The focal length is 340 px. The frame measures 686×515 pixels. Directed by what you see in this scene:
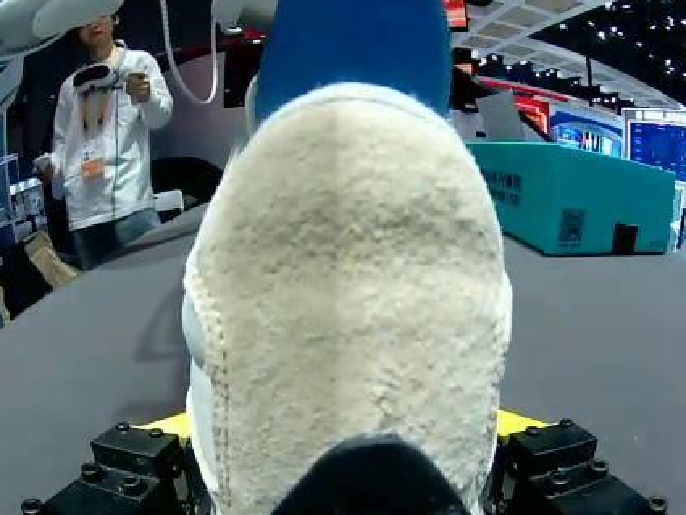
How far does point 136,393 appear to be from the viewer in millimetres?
158

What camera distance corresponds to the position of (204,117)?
91.45 inches

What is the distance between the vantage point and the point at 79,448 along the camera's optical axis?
0.364 feet

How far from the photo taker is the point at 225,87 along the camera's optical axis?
2.40 metres

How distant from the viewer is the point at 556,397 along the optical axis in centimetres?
14.4

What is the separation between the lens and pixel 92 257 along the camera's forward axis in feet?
3.73

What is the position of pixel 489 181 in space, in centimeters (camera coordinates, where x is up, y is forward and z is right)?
(13.0, 52.4, 24.2)

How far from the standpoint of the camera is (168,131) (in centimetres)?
230.6

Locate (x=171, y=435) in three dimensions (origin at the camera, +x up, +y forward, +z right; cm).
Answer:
(-4.5, 7.3, -4.5)

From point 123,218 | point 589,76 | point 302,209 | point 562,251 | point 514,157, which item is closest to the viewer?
point 302,209

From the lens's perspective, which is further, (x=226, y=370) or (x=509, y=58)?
(x=509, y=58)

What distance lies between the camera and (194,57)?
90.64 inches

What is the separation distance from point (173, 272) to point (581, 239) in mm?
506

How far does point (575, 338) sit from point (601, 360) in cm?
3.1

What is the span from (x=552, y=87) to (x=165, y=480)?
263.24 inches

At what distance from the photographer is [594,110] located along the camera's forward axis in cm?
459.2

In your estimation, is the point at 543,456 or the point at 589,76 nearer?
the point at 543,456

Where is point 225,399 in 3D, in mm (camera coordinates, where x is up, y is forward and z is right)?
(-23, 51, -20)

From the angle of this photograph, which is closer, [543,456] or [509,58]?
[543,456]

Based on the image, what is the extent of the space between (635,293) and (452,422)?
354 millimetres

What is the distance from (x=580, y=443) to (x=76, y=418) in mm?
222

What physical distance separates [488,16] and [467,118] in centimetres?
387.0

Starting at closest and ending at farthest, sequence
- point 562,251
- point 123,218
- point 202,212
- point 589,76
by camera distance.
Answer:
point 562,251 < point 202,212 < point 123,218 < point 589,76
